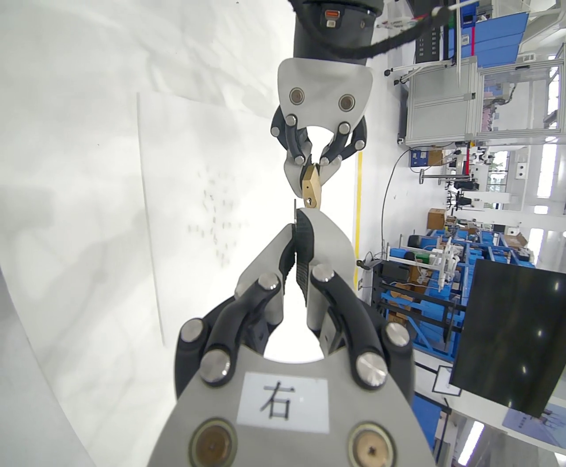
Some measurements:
(1) Find the distance between the padlock at column 310, row 189 and the spot at column 411, row 214. Answer in cm.
Solution: about 435 centimetres
(2) camera to the spot at column 273, row 71 distance pls
Answer in cm.
Solution: about 32 centimetres
(3) Compute the norm of the vector from the spot at column 308, row 42 to the spot at column 387, row 258. Answer in cm.
Solution: about 311 centimetres
(4) How distant is the spot at column 273, row 71 from the spot at column 370, row 133, in cm?
Solution: about 224 centimetres
(5) Going by depth from the camera, is the spot at column 383, row 184 the nearer one relative to the padlock at column 310, row 189? True or false?
Solution: false
(6) What's the z-distance of the spot at column 370, row 133 from the camera, in cm?
Solution: about 223 centimetres
(7) Which one is farther, camera-wise: the spot at column 239, row 219 or the spot at column 387, row 258?
Solution: the spot at column 387, row 258
